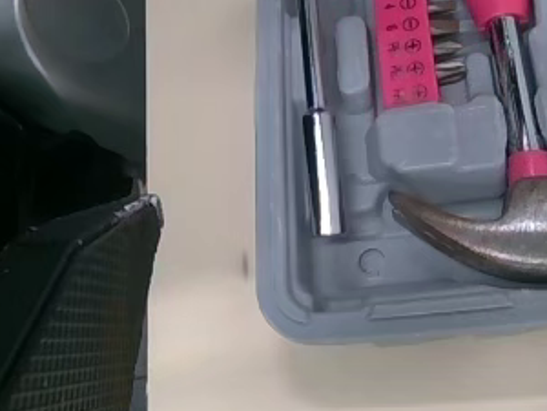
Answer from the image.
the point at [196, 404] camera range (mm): 205
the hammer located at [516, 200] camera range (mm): 179
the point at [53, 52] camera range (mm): 365
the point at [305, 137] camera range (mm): 206
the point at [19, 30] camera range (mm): 354
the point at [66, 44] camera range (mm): 373
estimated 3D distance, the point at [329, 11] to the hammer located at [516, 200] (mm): 87
